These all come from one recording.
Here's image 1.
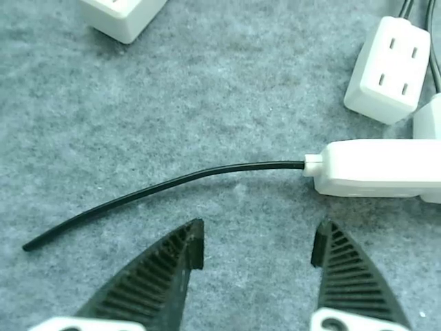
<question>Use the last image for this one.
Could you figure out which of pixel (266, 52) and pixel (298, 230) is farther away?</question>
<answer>pixel (266, 52)</answer>
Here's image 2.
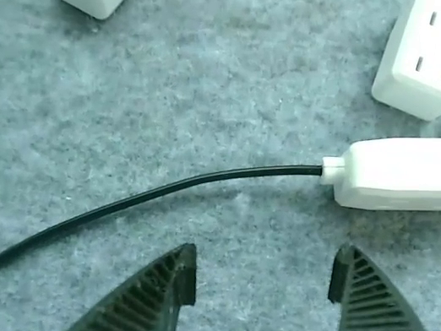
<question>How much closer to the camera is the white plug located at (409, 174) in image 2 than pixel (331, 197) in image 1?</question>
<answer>2.5 centimetres</answer>
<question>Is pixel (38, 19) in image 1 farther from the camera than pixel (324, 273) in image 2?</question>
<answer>yep</answer>
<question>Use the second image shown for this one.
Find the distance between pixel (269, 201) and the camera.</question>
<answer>approx. 14.9 centimetres</answer>
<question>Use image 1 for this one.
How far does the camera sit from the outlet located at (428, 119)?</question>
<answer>approx. 15.2 centimetres</answer>
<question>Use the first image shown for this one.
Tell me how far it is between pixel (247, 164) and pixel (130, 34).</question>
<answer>approx. 8.9 centimetres</answer>
